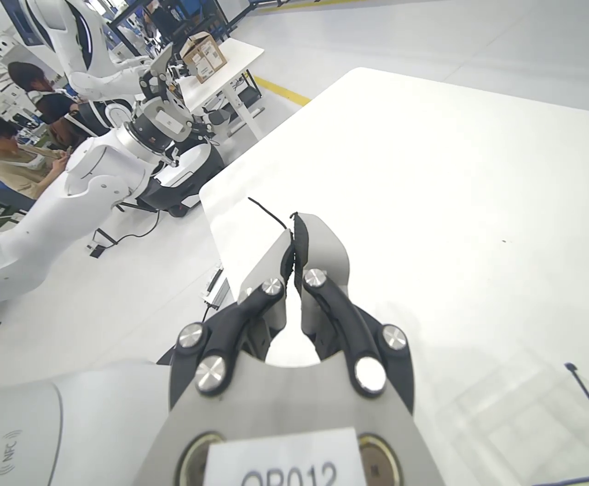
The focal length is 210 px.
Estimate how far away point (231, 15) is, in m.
3.949
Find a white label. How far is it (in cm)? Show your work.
Location: (326, 458)
Edge pixels: (207, 456), (360, 456)
Size in the image = 360 - 207 = 153 px
Actual size: about 3.3 cm
Depth = focal length * actual size / size in the image = 210 * 3.3 / 153 = 4.5 cm
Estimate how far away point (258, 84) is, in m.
2.351
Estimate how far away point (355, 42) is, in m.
1.867
